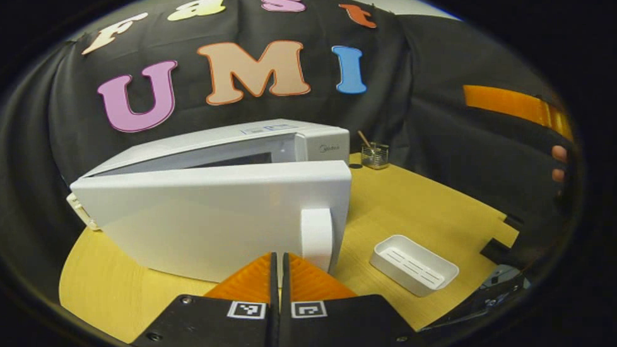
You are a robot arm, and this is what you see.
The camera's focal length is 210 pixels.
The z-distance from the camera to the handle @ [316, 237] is 0.14 m.
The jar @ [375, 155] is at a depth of 0.67 m.
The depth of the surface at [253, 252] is 0.18 m.
